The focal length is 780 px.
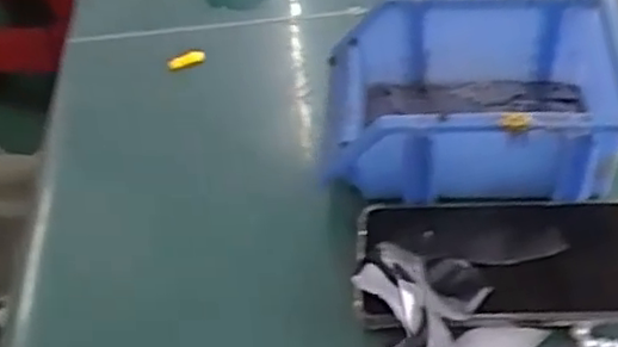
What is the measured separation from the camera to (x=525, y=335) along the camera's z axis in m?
0.409

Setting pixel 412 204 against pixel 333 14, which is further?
pixel 333 14

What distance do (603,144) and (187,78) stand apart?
1.005ft

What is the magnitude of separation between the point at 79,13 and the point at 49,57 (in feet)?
3.761

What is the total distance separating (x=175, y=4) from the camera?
64.9cm

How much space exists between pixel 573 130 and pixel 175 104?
29.1 centimetres

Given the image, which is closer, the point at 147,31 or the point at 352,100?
the point at 352,100

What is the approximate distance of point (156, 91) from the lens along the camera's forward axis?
58.1 centimetres

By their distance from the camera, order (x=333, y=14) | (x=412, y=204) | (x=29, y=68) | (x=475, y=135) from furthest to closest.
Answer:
(x=29, y=68) → (x=333, y=14) → (x=412, y=204) → (x=475, y=135)

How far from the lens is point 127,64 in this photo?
0.597m

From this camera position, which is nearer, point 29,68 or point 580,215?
point 580,215

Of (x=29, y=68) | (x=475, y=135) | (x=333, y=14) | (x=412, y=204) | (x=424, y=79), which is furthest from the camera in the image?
(x=29, y=68)

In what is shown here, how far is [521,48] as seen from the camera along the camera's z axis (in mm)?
513

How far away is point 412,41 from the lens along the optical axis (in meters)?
0.522

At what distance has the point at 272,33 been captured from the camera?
596 mm

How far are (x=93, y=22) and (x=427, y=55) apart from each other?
280 mm

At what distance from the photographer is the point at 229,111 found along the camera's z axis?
1.835 ft

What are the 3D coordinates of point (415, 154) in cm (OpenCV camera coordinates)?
(6.0, -1.1, 43.5)

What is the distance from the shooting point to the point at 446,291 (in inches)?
16.21

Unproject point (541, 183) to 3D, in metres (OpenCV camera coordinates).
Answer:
(0.136, 0.006, 0.451)

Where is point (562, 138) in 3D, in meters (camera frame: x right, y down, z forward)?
(0.137, -0.019, 0.413)

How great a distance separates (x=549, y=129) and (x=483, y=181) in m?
0.059

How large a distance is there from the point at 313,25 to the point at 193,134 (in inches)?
5.15
